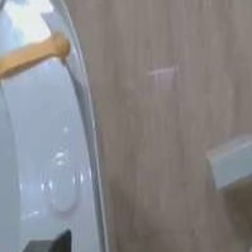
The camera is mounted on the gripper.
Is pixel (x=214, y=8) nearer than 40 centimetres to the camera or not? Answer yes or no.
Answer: No.
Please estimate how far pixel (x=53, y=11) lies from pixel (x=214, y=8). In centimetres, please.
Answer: 24.2
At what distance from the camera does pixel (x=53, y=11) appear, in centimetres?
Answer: 46.4
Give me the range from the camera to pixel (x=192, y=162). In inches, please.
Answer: 22.4
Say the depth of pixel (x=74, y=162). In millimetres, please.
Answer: 391
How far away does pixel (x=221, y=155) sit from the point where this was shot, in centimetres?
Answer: 55.0
